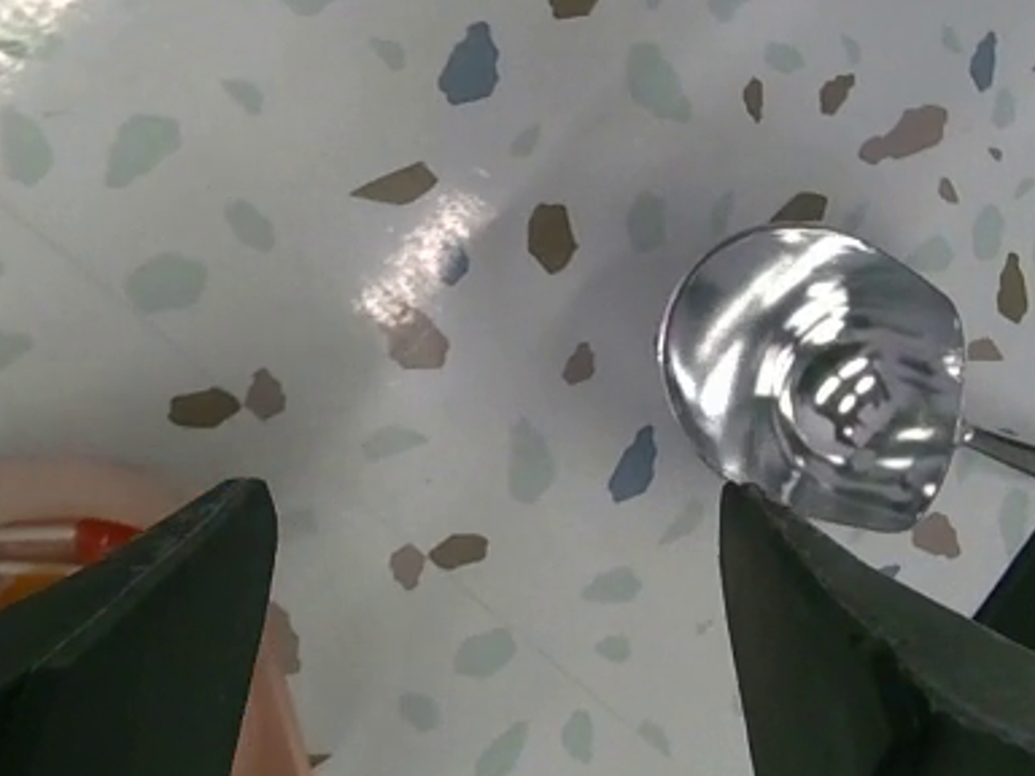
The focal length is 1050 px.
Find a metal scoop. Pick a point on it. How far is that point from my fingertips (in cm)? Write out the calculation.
Where the fingertips would meet: at (492, 500), depth: about 14.8 cm
Metal scoop: at (812, 357), depth: about 25.2 cm
Ahead = object depth - fingertip depth = 25.2 - 14.8 = 10.4 cm
Right of the fingertips: about 7.1 cm
Down from the fingertips: about -1.7 cm
Straight-line distance = sqrt(ahead^2 + right^2 + down^2) = sqrt(10.4^2 + 7.1^2 + (-1.7)^2) = 12.7 cm
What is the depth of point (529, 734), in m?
0.256
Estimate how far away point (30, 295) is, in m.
0.199
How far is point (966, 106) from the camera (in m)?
0.288
